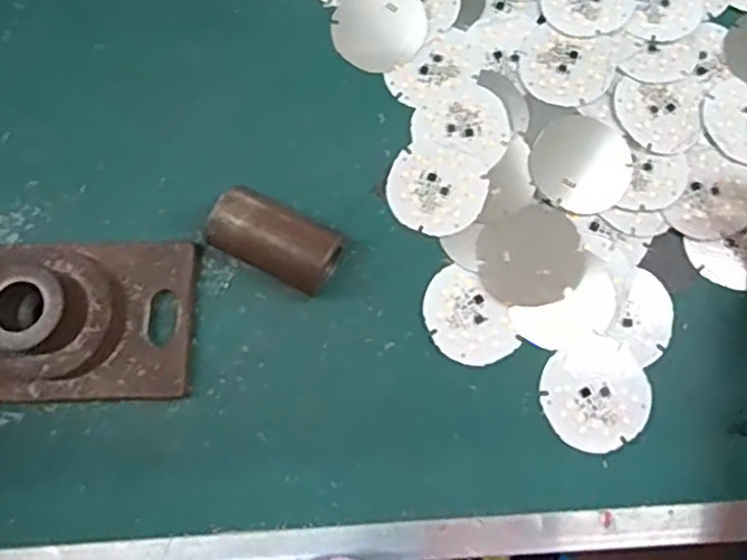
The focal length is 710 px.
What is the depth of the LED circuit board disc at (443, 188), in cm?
43.2
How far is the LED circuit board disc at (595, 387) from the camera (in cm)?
40.2
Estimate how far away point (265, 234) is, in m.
0.387
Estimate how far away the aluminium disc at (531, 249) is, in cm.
42.2
